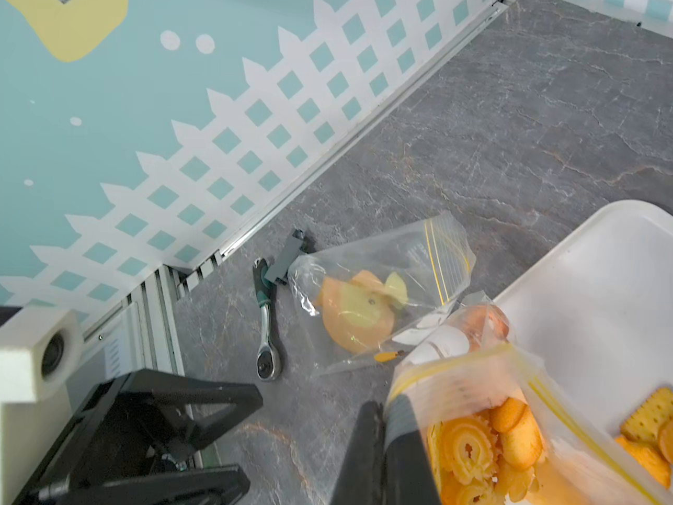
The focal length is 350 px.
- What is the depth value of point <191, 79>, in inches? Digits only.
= 17.8
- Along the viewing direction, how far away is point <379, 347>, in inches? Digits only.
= 13.0
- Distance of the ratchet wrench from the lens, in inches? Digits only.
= 17.9
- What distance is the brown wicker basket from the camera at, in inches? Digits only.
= not in this picture
